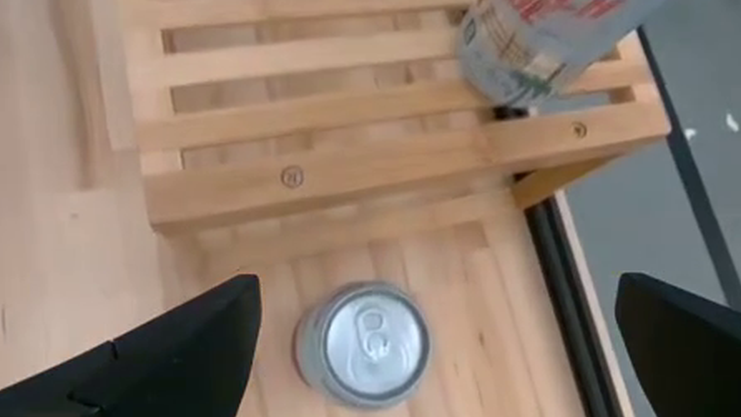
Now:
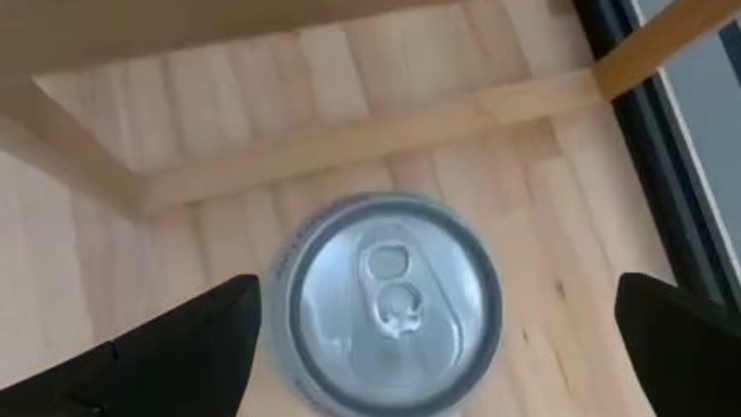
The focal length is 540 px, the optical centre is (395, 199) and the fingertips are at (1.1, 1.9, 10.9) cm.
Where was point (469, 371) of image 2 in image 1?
[411, 378]
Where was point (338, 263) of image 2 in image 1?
[350, 320]
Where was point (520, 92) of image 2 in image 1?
[462, 203]
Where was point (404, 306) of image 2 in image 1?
[380, 344]
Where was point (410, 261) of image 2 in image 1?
[383, 321]
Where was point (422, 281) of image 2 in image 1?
[390, 332]
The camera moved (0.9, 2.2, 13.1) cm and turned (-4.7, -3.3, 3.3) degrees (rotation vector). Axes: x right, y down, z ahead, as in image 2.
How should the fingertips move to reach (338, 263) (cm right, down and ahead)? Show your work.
In image 1: (350, 320)
Lens distortion: small
With the camera's turn undone = (350, 320) rotated by (4.7, 3.3, -3.3) degrees = (387, 275)
Shift in x = 387 − 338 = 49 px
Pixels from centre = 387 − 395 = -8 px
Depth = (focal length × move right − pixels from centre × move ahead) / shift = (540 × 0.9 − (-8) × 13.1) / 49 = (486 − (-104.8)) / 49 = 590.8 / 49 = 12.1 cm
Right of the camera = (x − centre x) × depth / focal length = (338 − 395) × 12.1 / 540 = -1.3 cm
Down from the camera = (y − centre y) × depth / focal length = (263 − 199) × 12.1 / 540 = 1.4 cm
From the fingertips = (right, down, depth) − fingertips = (-1.3, 1.4, 12.1) − (1.1, 1.9, 10.9) = (-2.4, -0.5, 1.2) cm
Would the fingertips close on that exact spot? maybe
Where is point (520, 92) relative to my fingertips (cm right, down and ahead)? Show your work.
In image 1: (462, 203)
Lens distortion: small
With the camera's turn undone = (462, 203) rotated by (4.7, 3.3, -3.3) degrees = (493, 154)
Shift in y = 154 − 92 = 62 px
Pixels from centre = 154 − 199 = -45 px
Depth = (focal length × move down − pixels from centre × move ahead) / shift = (540 × 2.2 − (-45) × 13.1) / 62 = (1188 − (-589.5)) / 62 = 1777.5 / 62 = 28.7 cm
Right of the camera = (x − centre x) × depth / focal length = (520 − 395) × 28.7 / 540 = 6.6 cm
Down from the camera = (y − centre y) × depth / focal length = (92 − 199) × 28.7 / 540 = -5.7 cm
From the fingertips = (right, down, depth) − fingertips = (6.6, -5.7, 28.7) − (1.1, 1.9, 10.9) = (5.5, -7.6, 17.8) cm
Would the fingertips close on that exact spot? no
